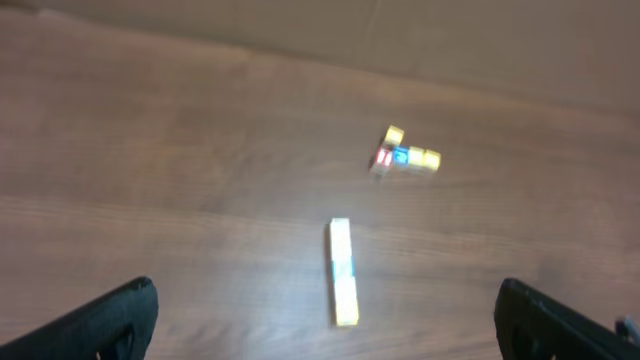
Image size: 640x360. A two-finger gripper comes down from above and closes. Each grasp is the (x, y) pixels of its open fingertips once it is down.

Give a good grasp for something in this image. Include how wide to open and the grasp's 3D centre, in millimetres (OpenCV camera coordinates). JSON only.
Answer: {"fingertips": [[323, 273], [355, 272]], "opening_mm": 53, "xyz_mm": [27, 143, 507]}

